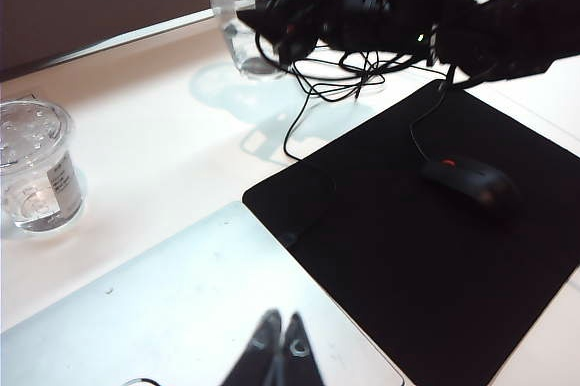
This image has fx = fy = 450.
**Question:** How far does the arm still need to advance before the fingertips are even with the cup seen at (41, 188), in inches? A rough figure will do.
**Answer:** 10in

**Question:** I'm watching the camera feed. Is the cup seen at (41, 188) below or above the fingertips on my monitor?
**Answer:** above

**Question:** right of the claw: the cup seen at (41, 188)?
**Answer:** no

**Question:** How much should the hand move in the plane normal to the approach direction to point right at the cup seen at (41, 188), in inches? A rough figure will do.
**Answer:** 9in left, 6in down

